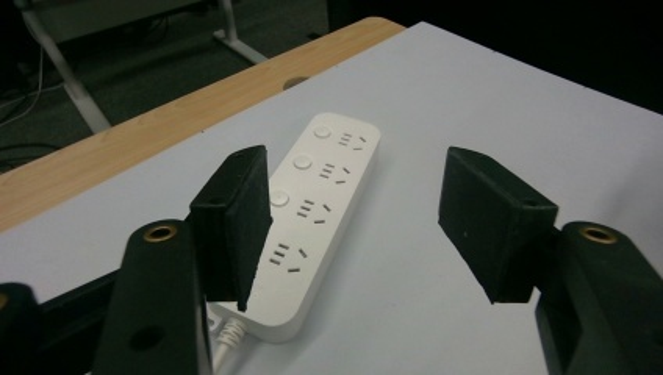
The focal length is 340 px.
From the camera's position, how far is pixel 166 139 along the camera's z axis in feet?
1.200

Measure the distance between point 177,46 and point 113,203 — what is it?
1815mm

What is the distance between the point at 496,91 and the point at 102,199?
0.440m

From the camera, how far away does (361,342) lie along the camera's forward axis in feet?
0.736

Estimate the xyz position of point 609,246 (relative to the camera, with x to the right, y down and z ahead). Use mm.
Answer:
(57, 12, 69)

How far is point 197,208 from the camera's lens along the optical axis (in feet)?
0.249

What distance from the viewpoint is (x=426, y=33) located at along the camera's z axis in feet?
1.674

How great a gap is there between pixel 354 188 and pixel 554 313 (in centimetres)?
20.0

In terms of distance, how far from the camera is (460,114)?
385 mm

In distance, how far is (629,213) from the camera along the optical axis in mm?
301

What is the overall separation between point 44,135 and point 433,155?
1.582 metres

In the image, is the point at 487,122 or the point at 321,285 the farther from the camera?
the point at 487,122

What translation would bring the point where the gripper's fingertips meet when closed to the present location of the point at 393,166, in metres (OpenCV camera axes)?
(0.050, -0.023, 0.218)

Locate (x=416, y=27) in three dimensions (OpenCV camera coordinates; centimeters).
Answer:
(13.1, -24.9, 52.3)

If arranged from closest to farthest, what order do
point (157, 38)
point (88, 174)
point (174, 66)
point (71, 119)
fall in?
point (88, 174) < point (71, 119) < point (174, 66) < point (157, 38)

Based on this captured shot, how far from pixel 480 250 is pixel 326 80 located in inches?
14.36

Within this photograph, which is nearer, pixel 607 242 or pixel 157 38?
pixel 607 242

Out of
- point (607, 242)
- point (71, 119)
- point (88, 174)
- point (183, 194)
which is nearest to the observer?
point (607, 242)

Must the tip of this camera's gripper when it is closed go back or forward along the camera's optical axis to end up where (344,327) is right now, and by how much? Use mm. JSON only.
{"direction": "forward", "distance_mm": 119}

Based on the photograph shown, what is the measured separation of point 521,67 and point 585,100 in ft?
0.292

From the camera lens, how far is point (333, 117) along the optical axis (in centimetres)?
32.3

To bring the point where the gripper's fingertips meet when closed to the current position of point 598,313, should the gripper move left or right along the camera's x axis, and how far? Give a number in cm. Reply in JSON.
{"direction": "right", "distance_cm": 3.4}

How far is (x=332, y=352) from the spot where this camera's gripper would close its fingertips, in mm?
151

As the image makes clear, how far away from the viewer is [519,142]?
35.7cm

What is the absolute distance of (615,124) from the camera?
384 mm

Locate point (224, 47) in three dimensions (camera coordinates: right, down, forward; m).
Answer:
(-0.571, -0.747, 1.799)
